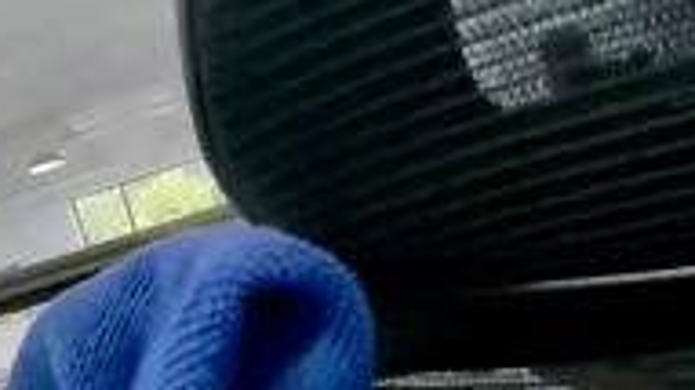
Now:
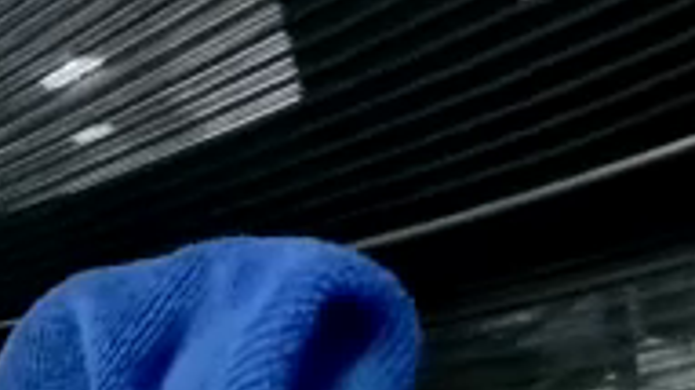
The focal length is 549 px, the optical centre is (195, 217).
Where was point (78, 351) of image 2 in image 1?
moved
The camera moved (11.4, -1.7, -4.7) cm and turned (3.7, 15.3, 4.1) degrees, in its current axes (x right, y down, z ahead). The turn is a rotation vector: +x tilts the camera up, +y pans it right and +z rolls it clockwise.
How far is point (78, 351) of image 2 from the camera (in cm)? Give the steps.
Same point in image 1: it moved, so can't triangulate
Depth ≈ 10.5 cm
